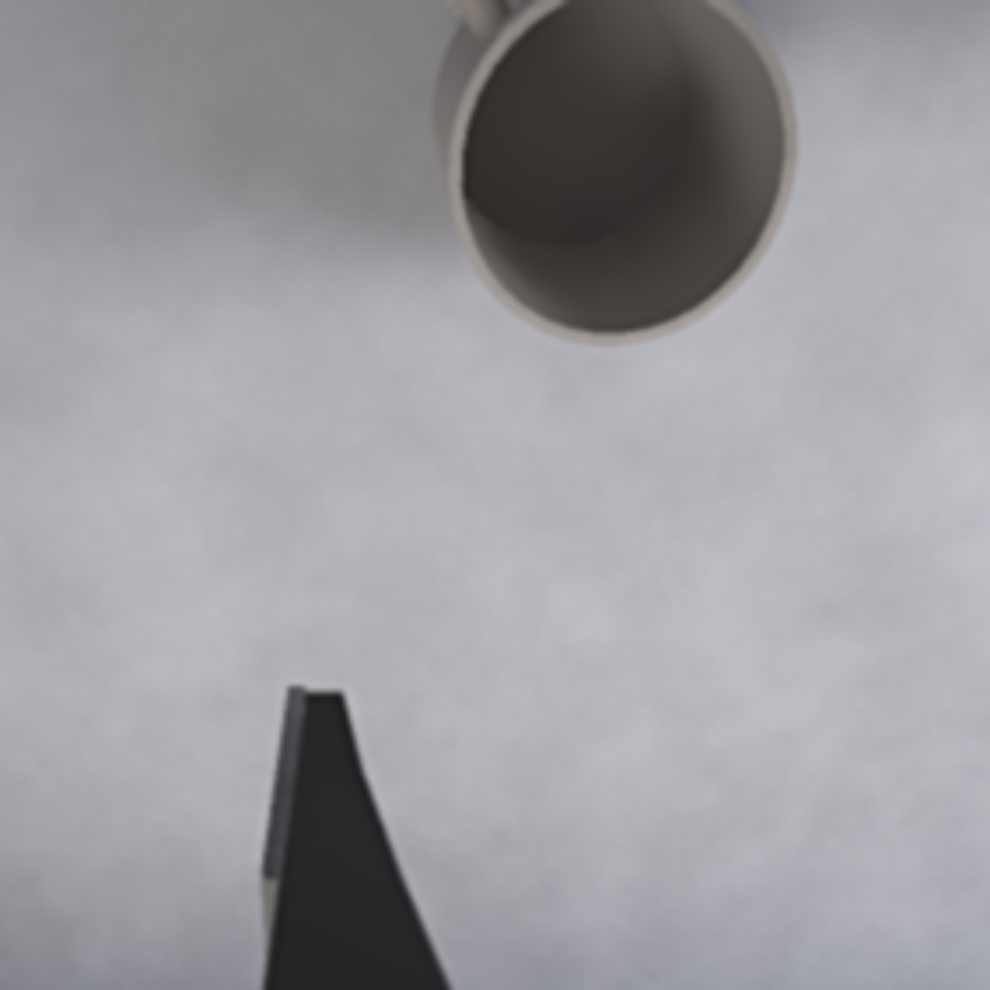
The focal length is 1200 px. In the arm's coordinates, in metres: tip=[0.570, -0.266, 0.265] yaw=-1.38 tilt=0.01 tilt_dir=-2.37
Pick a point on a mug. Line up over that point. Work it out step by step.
Mug: pixel (613, 159)
Going straight down, the gripper lands at: (304, 160)
Offset right in the image ≈ 0.099 m
Offset up in the image ≈ 0.003 m
Image right, in the arm's axes = (cos(yaw), sin(yaw)) = (cos(-1.38), sin(-1.38)) = (0.190, -0.982)
Image up, in the arm's axes = (-sin(yaw), cos(yaw)) = (0.982, 0.190)
Move = offset right × image right + offset up × image up = 0.099 × (0.190, -0.982) + 0.003 × (0.982, 0.190) = (0.022, -0.097) m
New position = tip + move = (0.570, -0.266) + (0.022, -0.097) = (0.592, -0.363) m
Distance to move = √(0.022² + (-0.097)²) = 0.099 m
Lined up to begin with (within 0.02 m)? 0.099 ≥ 0.02, so no
